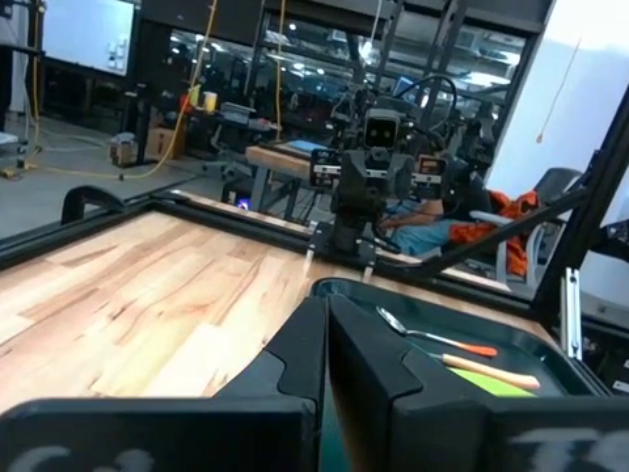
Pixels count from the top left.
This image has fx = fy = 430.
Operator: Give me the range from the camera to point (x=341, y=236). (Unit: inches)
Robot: Close to 30.3 in.
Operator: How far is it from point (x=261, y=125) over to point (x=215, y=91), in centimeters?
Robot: Estimated: 85.2 cm.
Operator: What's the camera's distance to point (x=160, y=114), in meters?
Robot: It's about 4.675 m away.
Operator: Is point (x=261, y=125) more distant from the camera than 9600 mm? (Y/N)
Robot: N
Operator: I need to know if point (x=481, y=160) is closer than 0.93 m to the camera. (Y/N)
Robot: N
